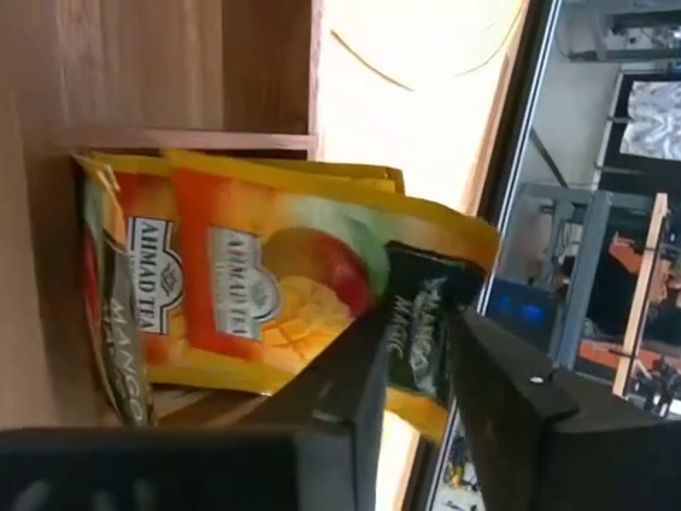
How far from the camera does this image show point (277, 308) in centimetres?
11.3

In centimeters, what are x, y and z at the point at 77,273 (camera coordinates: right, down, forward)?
(-7.5, 0.5, 13.9)

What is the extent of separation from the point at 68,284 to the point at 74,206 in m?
0.022

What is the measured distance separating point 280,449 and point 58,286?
0.410 ft

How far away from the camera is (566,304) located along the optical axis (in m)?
2.367

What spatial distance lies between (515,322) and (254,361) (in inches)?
96.76

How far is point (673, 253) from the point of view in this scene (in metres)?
2.437

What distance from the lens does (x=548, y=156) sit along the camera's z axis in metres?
2.922

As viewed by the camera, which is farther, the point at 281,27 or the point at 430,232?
the point at 281,27

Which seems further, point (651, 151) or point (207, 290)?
point (651, 151)

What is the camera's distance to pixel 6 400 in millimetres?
134

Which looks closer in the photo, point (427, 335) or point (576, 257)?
point (427, 335)

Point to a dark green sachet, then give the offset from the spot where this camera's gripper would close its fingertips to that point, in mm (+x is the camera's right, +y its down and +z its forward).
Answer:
[419,330], offset (-3, -2, -7)

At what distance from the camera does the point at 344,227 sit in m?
0.100

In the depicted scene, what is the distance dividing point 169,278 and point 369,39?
0.159 meters

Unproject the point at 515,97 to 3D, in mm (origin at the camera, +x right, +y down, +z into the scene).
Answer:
(141, -127, 357)

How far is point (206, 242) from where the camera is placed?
4.52 inches

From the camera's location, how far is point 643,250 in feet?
7.670
